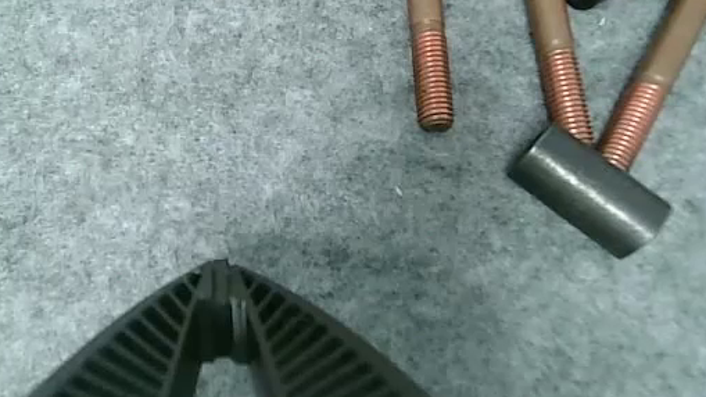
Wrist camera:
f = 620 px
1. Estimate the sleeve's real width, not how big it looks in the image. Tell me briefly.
The real-world width of the sleeve is close to 1.7 cm.
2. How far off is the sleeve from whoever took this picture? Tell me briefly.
The sleeve is at a depth of 15.2 cm.
